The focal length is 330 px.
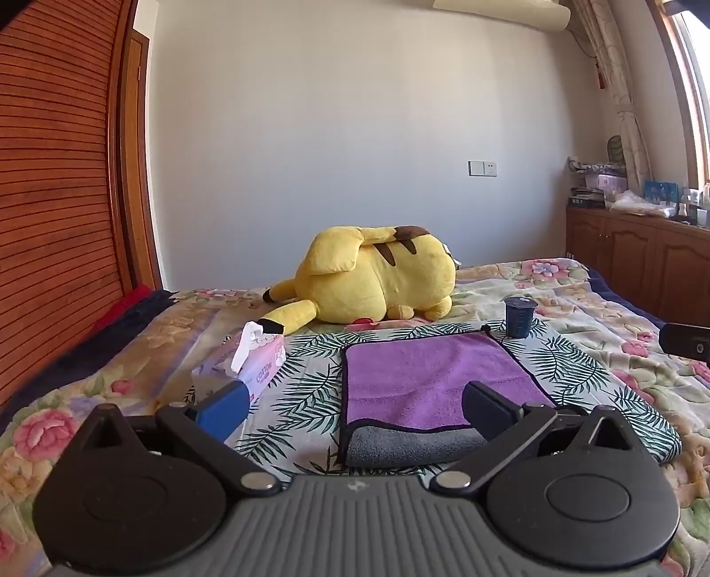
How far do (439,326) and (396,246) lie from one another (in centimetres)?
21.2

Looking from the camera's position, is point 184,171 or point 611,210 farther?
point 184,171

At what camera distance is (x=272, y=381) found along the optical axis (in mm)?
474

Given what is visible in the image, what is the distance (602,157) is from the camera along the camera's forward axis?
1476 millimetres

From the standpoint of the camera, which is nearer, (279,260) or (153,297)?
(153,297)

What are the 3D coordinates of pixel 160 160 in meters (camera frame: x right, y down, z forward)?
(-1.104, -0.819, 1.469)

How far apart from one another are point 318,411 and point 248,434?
9.2 cm

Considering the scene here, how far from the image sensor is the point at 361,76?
4.518 feet

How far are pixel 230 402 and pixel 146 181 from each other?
189.8 cm

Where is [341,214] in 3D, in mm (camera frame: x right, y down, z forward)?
(-88, -467, 1616)

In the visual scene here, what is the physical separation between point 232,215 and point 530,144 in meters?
1.667

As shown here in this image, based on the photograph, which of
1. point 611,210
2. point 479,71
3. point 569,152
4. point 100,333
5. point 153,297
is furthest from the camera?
point 569,152

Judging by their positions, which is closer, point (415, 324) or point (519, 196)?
point (415, 324)

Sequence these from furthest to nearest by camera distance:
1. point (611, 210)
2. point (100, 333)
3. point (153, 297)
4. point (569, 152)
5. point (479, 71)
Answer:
point (569, 152), point (479, 71), point (611, 210), point (153, 297), point (100, 333)

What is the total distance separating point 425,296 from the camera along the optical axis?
0.722 meters

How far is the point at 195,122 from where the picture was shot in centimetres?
141.3

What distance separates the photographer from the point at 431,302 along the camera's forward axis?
0.733m

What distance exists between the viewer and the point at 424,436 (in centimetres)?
31.6

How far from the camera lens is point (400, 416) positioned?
368 millimetres

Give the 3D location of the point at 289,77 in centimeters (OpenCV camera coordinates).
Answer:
(-35.1, -117.9, 136.6)

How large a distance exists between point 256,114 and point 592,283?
5.448 feet

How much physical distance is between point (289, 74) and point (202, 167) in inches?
26.31

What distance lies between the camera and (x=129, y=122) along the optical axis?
1.222 meters
